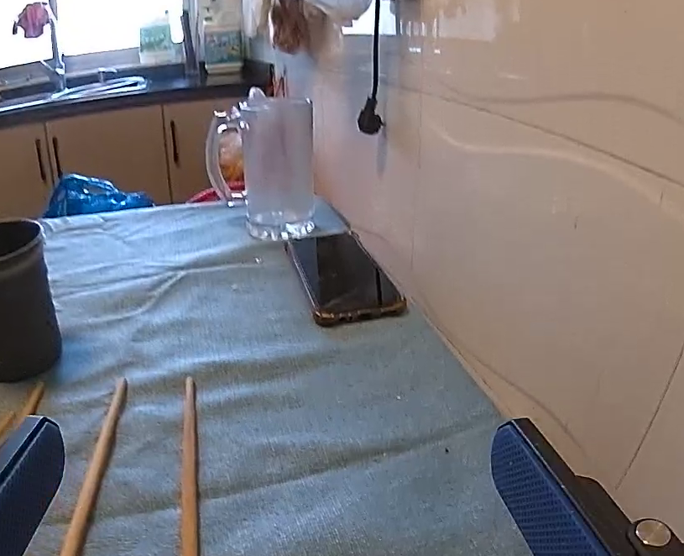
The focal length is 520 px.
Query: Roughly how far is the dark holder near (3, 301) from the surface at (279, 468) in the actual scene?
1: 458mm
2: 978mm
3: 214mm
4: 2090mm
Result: 3
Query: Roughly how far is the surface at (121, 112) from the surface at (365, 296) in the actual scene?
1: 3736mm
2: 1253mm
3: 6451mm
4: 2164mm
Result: 2
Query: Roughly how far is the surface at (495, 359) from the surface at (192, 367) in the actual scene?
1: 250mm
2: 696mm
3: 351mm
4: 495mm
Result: 3
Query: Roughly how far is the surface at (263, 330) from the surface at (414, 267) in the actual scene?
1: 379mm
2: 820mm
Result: 1
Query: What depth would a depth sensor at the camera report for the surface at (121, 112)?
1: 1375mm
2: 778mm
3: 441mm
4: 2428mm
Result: 1
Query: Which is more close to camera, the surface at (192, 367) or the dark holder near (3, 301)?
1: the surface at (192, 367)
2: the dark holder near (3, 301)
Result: 2
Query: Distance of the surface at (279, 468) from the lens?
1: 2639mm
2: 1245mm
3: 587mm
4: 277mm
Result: 4
